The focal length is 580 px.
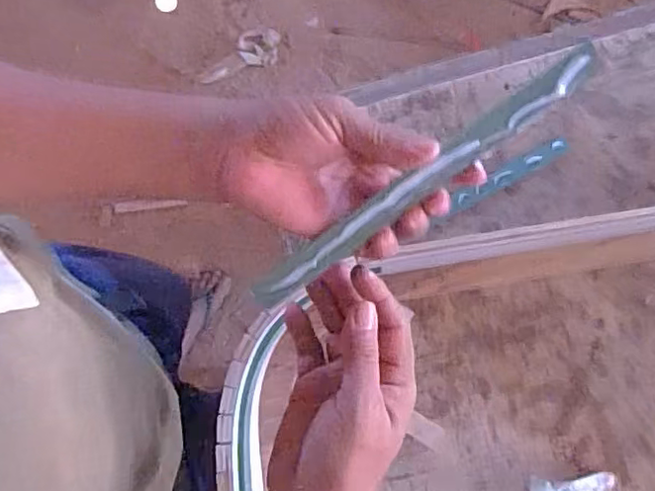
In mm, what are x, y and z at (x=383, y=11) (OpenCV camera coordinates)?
(155, -644, 1530)

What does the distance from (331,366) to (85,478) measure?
161mm

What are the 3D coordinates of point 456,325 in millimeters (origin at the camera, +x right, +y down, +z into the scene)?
(130, 79, 568)

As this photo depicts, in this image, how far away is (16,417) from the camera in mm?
291

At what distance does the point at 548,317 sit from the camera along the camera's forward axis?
1.834 ft

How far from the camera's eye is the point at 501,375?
55.9cm

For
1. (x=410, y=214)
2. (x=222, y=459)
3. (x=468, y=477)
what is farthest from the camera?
(x=468, y=477)

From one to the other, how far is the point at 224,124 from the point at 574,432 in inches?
17.11

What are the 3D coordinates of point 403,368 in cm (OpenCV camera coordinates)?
(5.0, 7.8, 37.3)

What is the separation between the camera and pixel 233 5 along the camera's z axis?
5.044 feet

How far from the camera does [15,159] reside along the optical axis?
35.1cm

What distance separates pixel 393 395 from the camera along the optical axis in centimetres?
36.8

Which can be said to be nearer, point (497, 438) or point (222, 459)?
point (222, 459)

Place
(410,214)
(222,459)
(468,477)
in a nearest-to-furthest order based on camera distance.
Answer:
(410,214)
(222,459)
(468,477)

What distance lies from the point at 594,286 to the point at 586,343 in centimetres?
5.6

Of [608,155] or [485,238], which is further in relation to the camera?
[608,155]

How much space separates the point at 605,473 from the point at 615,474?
0.047ft

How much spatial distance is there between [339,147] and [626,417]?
0.412 metres

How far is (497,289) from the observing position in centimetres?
56.5

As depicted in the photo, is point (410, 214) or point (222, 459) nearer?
point (410, 214)

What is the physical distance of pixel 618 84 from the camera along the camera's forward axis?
584 millimetres

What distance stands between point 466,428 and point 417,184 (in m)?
0.311

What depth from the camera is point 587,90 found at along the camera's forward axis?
58.3 cm
